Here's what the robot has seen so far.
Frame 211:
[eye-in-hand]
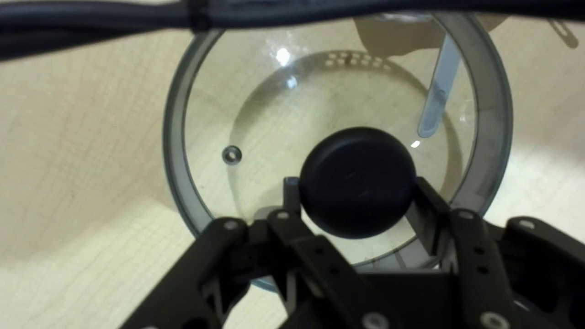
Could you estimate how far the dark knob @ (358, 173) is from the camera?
15 cm
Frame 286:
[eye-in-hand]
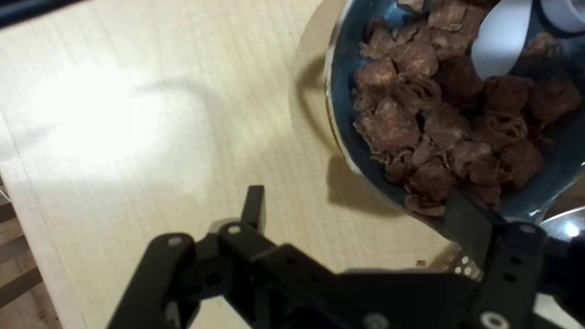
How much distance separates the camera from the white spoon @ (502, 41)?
21 cm
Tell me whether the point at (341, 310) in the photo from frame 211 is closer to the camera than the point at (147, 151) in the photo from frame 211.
Yes
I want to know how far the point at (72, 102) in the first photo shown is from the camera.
27 cm
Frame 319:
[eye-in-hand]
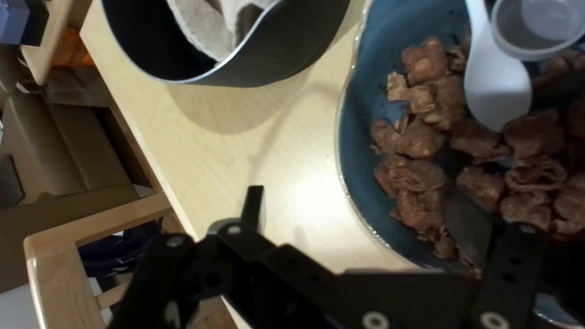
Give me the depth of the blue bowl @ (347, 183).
25 cm
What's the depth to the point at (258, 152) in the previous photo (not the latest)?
24 cm
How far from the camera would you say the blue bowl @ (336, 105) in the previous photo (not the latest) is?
20 cm
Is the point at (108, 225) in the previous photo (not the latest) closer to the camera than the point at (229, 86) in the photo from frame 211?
Yes
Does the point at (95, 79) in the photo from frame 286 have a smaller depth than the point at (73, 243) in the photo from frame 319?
Yes
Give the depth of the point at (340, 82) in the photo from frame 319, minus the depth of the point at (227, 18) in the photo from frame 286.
5 cm
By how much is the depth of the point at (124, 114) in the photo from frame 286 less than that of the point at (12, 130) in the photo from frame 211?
4 cm
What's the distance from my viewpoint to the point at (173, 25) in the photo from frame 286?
22 cm
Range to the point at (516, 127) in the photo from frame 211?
33 cm
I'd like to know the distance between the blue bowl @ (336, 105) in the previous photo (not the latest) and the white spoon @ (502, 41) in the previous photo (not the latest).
11 cm
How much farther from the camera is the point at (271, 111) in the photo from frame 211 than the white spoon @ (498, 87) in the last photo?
10 cm
